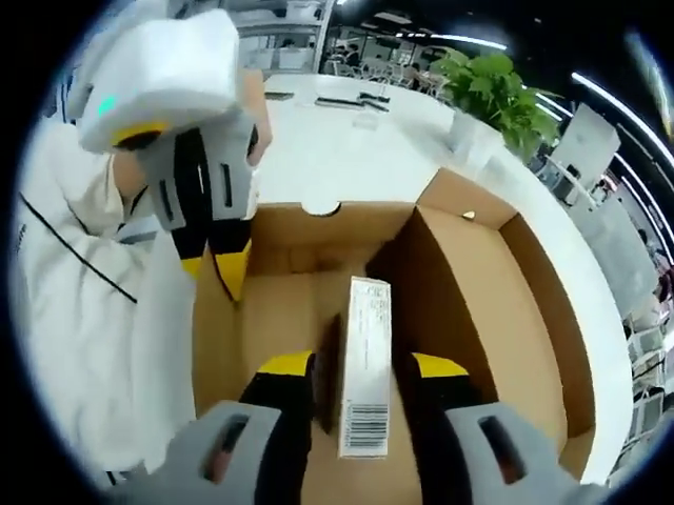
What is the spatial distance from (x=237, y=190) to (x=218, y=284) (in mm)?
65

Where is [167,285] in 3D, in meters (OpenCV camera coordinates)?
(-0.199, 0.031, 0.172)

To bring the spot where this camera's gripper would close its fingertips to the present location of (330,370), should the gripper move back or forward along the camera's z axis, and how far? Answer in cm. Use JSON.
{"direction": "forward", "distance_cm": 3.7}

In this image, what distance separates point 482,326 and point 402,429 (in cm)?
11.3

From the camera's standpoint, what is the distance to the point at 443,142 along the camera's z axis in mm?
571

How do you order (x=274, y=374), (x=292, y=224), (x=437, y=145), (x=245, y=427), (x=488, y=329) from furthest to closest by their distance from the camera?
(x=437, y=145), (x=292, y=224), (x=488, y=329), (x=274, y=374), (x=245, y=427)

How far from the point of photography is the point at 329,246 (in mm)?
190

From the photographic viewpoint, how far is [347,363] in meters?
0.115

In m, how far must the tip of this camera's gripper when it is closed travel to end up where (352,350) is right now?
0.015

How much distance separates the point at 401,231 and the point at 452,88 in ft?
1.716

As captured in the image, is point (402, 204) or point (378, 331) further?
point (402, 204)

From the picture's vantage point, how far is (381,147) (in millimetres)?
432

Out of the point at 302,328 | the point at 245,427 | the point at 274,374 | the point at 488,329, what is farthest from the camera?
the point at 302,328

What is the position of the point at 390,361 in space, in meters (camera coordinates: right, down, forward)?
(0.021, 0.062, 0.120)

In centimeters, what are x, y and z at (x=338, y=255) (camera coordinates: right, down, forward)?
(-1.5, -0.1, 20.4)

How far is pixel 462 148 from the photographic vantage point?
0.504 meters

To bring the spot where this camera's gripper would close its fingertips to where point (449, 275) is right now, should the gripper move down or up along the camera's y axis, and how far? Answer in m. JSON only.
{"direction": "up", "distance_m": 0.043}

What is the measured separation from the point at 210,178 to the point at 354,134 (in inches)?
16.99

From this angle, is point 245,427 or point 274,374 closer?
point 245,427

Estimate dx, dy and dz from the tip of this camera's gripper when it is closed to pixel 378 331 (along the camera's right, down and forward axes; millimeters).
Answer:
(3, -9, 2)

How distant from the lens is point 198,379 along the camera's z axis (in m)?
0.076

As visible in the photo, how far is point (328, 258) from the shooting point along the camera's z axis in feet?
0.671

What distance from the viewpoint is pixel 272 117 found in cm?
45.0

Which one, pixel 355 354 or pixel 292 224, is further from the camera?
pixel 292 224

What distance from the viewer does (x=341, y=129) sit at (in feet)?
1.488

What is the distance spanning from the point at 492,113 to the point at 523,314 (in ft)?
1.580

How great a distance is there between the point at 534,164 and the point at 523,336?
4.736m
